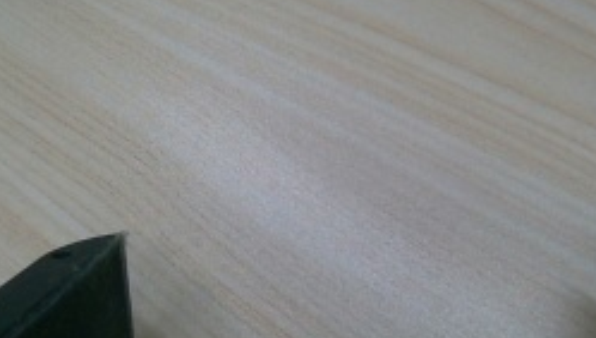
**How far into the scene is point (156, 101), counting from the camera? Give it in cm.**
around 12.9 cm

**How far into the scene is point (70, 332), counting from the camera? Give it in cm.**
around 6.7 cm

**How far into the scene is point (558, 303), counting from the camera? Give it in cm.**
around 9.7 cm

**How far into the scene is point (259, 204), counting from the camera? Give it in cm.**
around 11.2 cm

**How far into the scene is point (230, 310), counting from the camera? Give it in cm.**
around 10.0 cm

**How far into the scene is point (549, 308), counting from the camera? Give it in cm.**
around 9.7 cm

